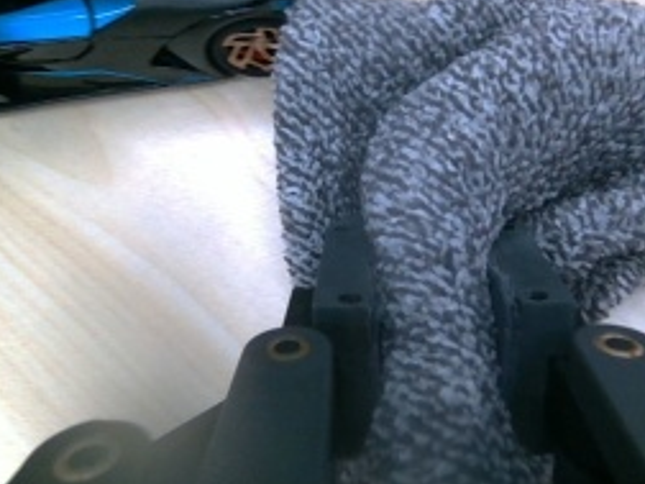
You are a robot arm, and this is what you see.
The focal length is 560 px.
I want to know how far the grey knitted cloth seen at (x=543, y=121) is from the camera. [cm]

About 7.7 centimeters from the camera.

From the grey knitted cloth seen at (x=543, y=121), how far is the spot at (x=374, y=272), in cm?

They're about 3.3 centimeters apart.

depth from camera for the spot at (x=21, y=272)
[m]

Depth: 0.133 meters.

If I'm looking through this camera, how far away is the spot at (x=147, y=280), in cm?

About 12.9 centimeters.

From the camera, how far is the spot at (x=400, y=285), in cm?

Depth: 7.3 centimeters.

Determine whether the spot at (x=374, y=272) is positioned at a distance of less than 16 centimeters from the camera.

yes

